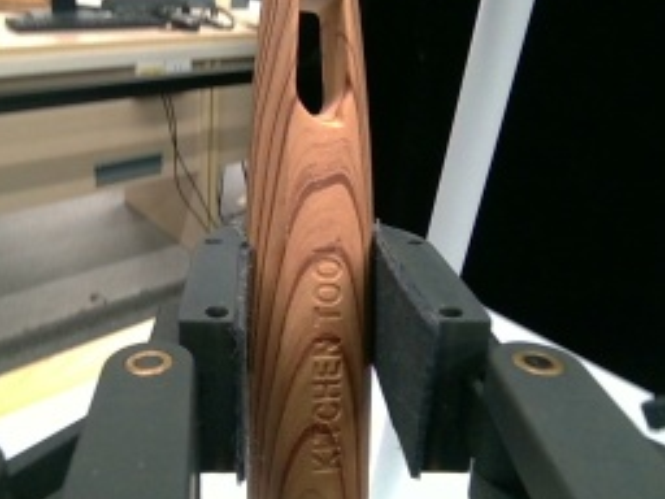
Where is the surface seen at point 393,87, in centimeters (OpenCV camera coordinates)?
(15.6, -43.4, 153.6)

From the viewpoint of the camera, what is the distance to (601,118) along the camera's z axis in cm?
121.5

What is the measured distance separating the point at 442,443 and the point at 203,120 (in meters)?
1.640

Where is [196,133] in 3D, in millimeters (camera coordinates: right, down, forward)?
(-405, -342, 1625)

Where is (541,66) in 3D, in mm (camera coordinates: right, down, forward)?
(434, -388, 1258)

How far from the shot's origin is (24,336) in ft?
4.630

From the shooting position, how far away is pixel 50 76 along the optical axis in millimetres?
1246

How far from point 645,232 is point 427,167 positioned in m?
0.522

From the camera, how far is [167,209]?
191.3 cm

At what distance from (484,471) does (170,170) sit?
5.406ft

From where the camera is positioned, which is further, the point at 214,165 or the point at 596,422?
the point at 214,165

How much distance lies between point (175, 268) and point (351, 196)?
1.783 m

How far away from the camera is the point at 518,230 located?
1413 millimetres

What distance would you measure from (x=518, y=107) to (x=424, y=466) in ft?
4.403

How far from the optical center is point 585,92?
1.218m

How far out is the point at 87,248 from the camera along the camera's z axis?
1823 millimetres

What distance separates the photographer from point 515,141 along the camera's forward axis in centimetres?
135.1

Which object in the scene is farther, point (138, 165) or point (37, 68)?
point (138, 165)

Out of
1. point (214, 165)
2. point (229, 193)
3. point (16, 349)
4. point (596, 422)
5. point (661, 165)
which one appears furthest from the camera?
point (229, 193)

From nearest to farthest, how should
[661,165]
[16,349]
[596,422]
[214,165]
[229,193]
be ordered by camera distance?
[596,422], [661,165], [16,349], [214,165], [229,193]

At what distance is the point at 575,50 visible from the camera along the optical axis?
1206 mm

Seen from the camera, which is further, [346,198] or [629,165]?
[629,165]

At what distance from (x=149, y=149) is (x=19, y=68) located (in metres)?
0.430
